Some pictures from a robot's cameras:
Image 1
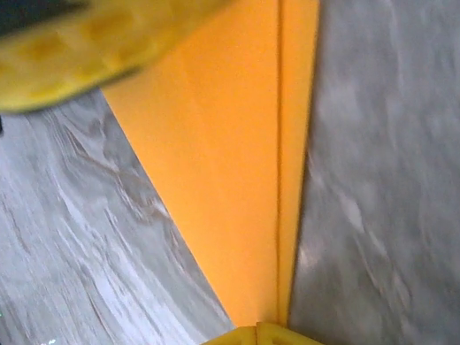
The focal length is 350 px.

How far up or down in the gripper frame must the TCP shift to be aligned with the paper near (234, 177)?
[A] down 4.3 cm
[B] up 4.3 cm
[B] up 4.3 cm

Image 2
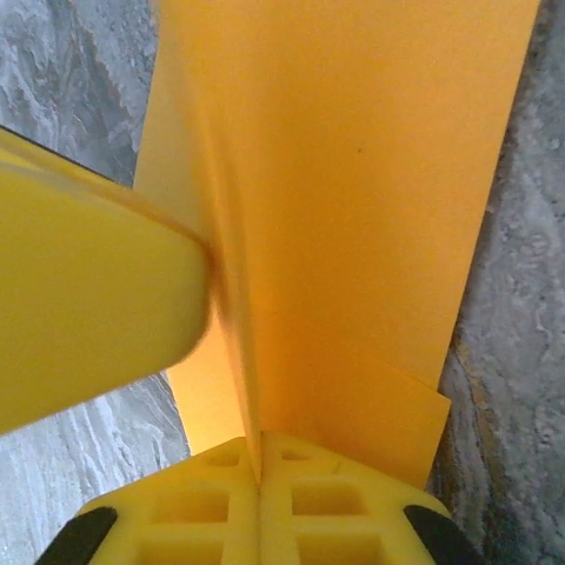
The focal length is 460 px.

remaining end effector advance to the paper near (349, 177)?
1.4 cm

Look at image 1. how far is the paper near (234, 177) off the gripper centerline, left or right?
left 0.6 cm

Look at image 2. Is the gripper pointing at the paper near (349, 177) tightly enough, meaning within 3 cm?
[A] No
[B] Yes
[A] No

